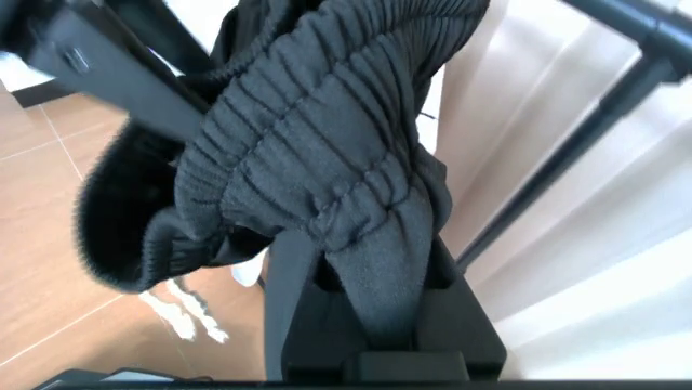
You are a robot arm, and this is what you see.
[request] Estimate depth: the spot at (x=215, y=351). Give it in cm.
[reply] 110.0 cm.
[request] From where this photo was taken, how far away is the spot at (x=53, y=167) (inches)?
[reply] 54.2 in.
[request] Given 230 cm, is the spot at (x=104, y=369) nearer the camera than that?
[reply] Yep.
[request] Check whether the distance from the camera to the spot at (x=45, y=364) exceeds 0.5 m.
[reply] Yep.
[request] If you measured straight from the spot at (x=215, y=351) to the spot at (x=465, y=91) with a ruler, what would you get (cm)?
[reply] 105.6 cm.
